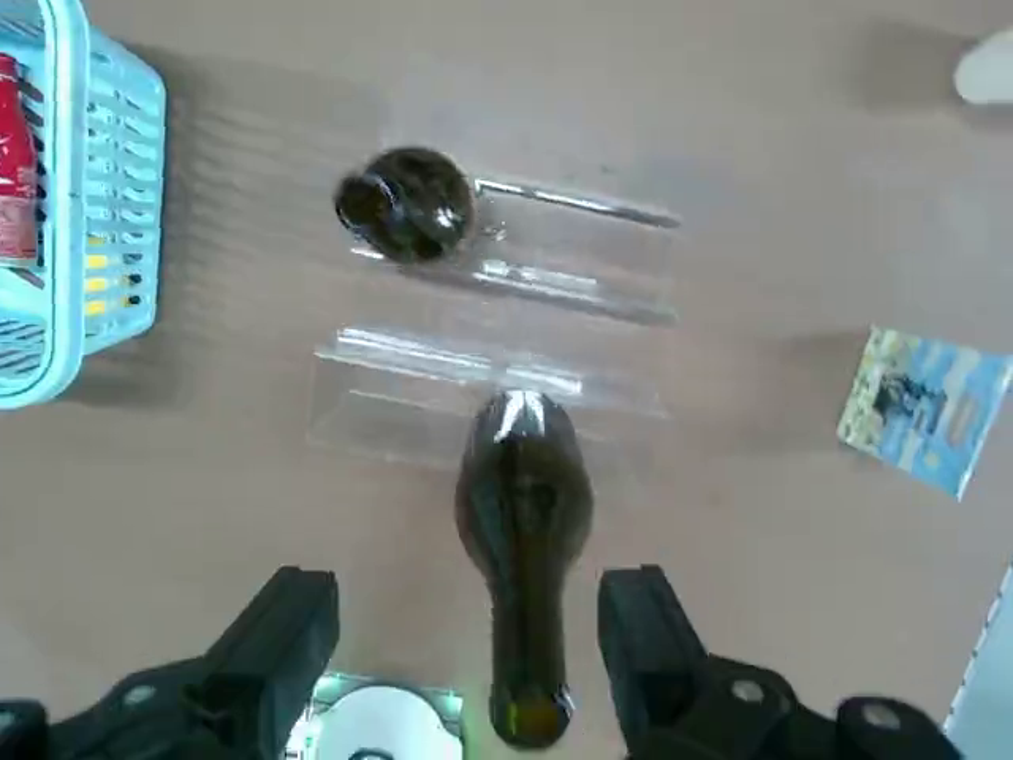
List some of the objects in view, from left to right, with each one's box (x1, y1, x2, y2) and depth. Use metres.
1. light blue plastic basket: [0, 0, 166, 410], 0.469 m
2. white round object: [313, 686, 462, 760], 0.655 m
3. dark glass bottle: [336, 147, 476, 263], 0.360 m
4. dark glass bottle: [456, 391, 594, 749], 0.324 m
5. light blue box: [837, 326, 1013, 500], 0.542 m

